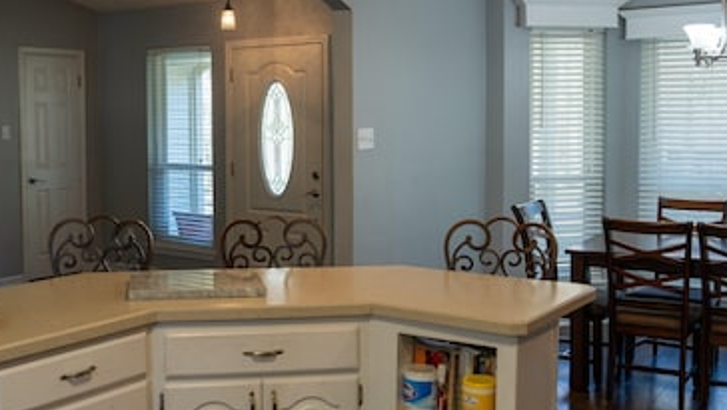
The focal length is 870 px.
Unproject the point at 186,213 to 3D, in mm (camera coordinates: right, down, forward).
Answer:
(-1511, 69, 7342)

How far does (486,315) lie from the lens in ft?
7.70

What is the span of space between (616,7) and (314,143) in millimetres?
2301

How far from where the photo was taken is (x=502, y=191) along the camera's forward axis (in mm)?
6152

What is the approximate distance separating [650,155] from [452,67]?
1586mm

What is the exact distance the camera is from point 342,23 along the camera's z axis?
4959mm

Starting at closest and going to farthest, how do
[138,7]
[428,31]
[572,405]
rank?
[572,405] → [428,31] → [138,7]

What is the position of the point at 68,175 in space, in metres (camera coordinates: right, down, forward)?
(-2.64, -0.27, 7.58)

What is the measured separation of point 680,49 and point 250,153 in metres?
3.16

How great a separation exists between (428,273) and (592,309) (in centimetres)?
198

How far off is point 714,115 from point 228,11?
3.35m

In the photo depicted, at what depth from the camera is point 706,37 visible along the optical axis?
468cm

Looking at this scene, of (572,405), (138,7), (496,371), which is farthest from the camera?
(138,7)

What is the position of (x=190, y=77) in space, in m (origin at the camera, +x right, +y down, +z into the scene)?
(-1.45, -1.07, 7.18)

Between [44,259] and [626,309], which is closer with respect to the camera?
[626,309]

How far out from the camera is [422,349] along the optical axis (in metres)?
2.53

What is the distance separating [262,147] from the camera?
6703 mm

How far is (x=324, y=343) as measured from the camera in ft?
8.19

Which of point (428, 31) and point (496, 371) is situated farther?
point (428, 31)

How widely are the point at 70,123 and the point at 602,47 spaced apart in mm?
4507

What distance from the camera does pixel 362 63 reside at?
5008mm

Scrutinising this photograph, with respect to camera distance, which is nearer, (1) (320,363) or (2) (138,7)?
(1) (320,363)

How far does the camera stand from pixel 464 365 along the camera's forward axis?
2.47 m
